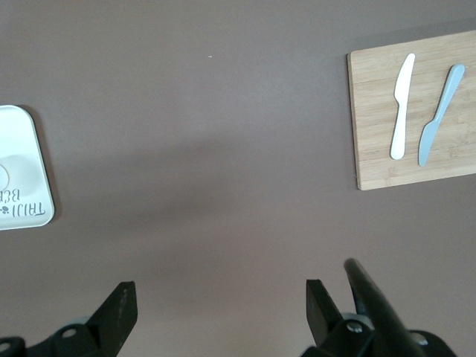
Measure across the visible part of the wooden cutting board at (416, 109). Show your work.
Physical size ≈ 23.7 cm
Edges: (411, 41), (422, 181)
Size in pixels = √((422 − 411)² + (181 − 41)²) = 140 px
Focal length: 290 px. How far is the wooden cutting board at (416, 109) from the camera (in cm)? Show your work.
Depth = focal length × physical size ÷ size in pixels = 290 × 23.7 ÷ 140 = 49.1 cm
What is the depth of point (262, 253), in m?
0.553
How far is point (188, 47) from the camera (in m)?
0.477
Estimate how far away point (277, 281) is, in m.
0.566
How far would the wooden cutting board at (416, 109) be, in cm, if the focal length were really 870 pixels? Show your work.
Depth = focal length × physical size ÷ size in pixels = 870 × 23.7 ÷ 140 = 147.3 cm
